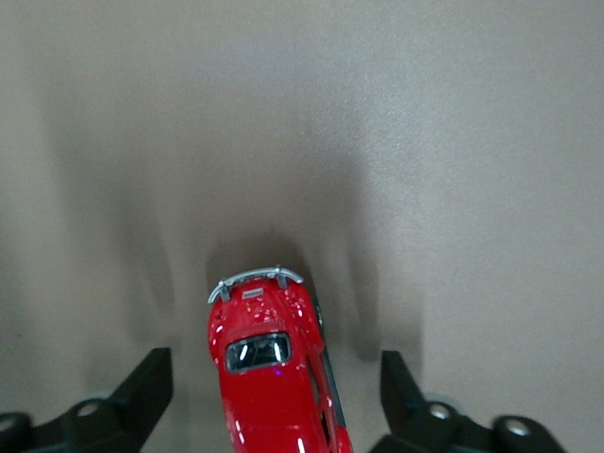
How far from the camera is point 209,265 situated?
15.5 centimetres

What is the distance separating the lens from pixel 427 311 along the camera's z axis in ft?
0.51

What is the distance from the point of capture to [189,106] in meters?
0.14

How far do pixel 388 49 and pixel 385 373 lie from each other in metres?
0.12

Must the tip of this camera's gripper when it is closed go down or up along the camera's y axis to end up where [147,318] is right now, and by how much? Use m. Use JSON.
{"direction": "up", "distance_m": 0.020}

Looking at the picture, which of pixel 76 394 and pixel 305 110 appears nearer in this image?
pixel 305 110

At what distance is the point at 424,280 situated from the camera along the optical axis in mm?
154

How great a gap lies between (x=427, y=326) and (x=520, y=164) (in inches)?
3.02

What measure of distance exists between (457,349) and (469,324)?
0.042 ft

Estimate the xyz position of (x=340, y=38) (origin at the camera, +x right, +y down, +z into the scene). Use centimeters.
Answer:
(1.4, -7.3, 14.0)

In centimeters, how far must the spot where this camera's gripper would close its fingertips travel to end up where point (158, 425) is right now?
6.5

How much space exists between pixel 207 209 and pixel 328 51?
3.12 inches

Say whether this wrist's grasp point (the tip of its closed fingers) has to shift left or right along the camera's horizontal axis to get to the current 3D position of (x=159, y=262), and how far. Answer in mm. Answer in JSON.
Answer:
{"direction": "left", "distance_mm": 51}

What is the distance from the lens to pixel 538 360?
0.16 meters

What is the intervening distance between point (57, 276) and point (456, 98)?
18.2 cm

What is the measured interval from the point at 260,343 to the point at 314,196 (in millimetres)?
61

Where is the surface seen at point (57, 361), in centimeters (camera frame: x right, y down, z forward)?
(-11.1, 6.0, 16.3)

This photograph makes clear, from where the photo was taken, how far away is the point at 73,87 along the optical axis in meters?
0.14

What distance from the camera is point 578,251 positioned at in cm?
15.2

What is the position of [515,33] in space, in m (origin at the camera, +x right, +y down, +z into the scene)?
(0.081, -0.075, 0.139)

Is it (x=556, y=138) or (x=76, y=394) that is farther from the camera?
(x=76, y=394)

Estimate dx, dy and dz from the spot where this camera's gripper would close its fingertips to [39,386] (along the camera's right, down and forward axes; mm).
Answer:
(-110, 12, 1)

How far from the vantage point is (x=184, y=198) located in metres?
0.15

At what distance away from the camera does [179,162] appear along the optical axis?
0.486ft
